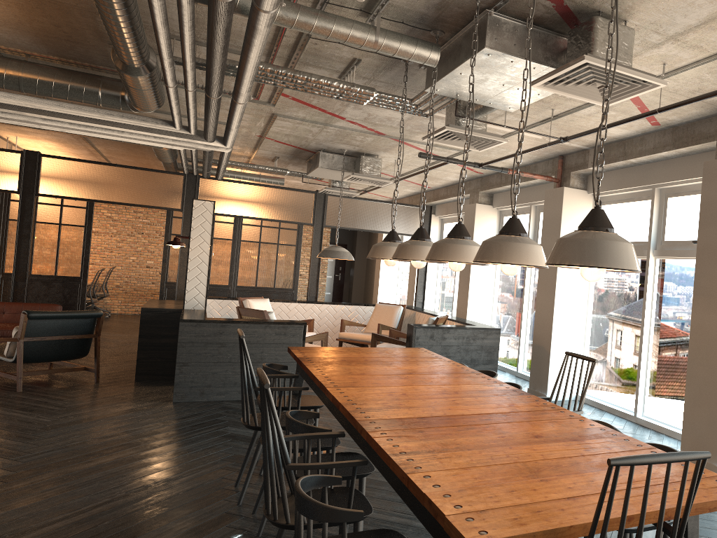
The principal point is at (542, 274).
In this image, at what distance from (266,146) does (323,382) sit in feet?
20.2

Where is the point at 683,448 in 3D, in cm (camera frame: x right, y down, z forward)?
(126, 155, 519)

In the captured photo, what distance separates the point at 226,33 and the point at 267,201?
7307mm

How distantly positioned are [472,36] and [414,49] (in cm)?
54

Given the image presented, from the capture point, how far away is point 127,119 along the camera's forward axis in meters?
5.67

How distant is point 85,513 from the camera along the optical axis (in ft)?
10.6

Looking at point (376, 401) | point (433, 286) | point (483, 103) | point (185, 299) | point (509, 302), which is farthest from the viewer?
point (433, 286)

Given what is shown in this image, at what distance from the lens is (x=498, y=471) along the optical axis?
2126 mm

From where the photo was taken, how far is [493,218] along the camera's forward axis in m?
9.86

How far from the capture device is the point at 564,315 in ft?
24.0

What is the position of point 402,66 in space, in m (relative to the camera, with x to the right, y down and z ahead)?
(-1.13, -1.66, 4.63)

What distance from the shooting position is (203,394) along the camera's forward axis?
587 cm

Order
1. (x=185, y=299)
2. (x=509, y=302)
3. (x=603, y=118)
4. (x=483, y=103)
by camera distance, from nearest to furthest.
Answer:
(x=603, y=118), (x=483, y=103), (x=185, y=299), (x=509, y=302)

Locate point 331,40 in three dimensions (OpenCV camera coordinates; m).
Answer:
(-1.54, -1.69, 4.22)

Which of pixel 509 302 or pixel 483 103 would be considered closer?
pixel 483 103

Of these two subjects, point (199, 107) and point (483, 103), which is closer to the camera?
point (483, 103)

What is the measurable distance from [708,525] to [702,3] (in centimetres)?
318

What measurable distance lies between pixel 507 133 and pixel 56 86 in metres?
4.11

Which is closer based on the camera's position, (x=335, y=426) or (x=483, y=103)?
(x=483, y=103)

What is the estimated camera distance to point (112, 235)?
41.6 feet

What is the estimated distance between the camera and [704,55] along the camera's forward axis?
156 inches

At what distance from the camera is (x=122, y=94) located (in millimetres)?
5283

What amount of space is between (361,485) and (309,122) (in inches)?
198
